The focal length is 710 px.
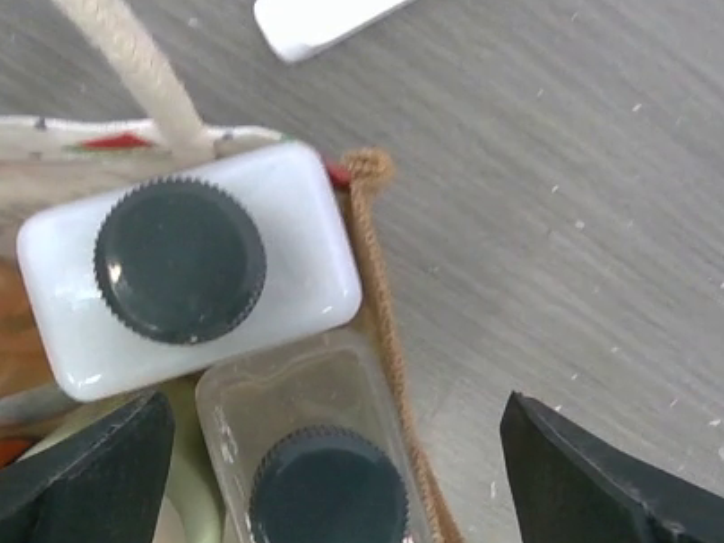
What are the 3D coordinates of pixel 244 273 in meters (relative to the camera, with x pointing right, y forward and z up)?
(-0.025, 0.148, -0.001)

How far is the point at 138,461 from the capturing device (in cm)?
12.7

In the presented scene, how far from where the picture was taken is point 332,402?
0.174 metres

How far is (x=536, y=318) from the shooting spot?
345 mm

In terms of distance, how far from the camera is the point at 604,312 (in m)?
0.350

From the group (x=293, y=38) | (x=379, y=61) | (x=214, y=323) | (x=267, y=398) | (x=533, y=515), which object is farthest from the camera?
(x=379, y=61)

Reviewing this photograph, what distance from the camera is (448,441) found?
33.8cm

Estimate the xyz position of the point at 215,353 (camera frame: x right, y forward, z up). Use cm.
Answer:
(-3.4, 16.2, -1.9)

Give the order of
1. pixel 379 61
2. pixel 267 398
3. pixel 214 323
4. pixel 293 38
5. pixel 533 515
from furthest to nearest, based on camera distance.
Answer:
pixel 379 61 → pixel 293 38 → pixel 267 398 → pixel 214 323 → pixel 533 515

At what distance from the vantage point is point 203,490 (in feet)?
0.669

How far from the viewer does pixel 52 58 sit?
12.28 inches

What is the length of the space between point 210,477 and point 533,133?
22.7cm

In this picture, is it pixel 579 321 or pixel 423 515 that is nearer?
pixel 423 515

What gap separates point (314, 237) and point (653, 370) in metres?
0.251

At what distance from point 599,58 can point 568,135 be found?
0.040 meters

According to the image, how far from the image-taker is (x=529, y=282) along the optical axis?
1.130ft

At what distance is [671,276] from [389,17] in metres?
0.187

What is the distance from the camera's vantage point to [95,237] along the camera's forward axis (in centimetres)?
15.9

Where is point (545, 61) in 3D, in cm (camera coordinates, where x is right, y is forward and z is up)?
(8.8, 34.6, 9.9)

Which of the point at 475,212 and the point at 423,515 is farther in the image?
the point at 475,212

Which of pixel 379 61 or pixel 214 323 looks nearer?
pixel 214 323
